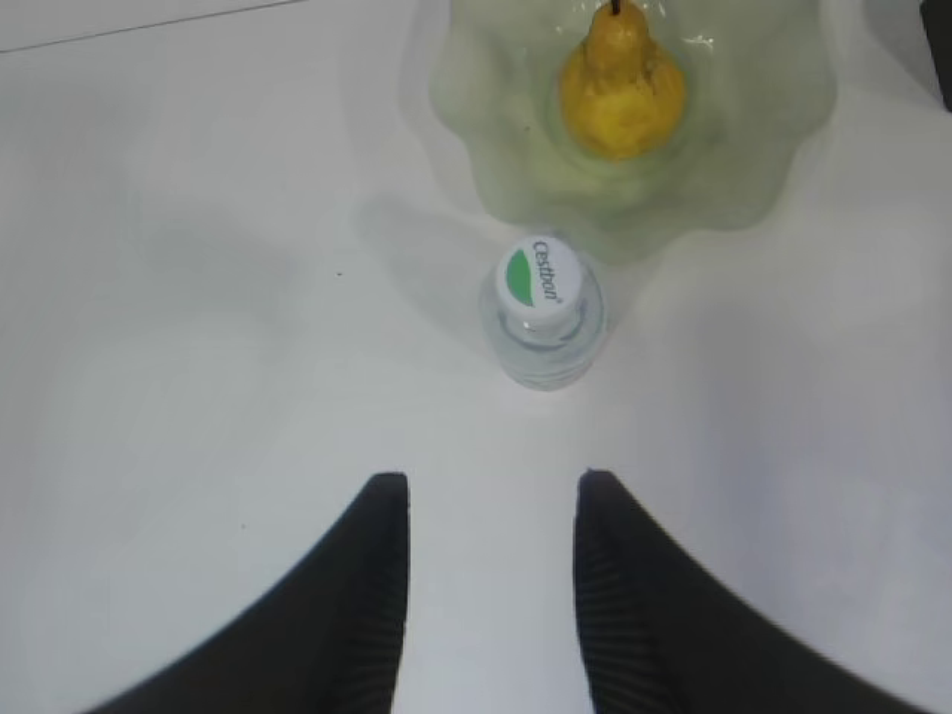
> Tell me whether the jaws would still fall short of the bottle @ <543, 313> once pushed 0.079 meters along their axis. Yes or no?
Yes.
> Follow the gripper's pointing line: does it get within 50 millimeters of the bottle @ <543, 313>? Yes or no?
Yes.
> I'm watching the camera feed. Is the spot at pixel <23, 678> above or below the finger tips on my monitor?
Below.
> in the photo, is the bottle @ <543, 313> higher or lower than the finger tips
Higher.
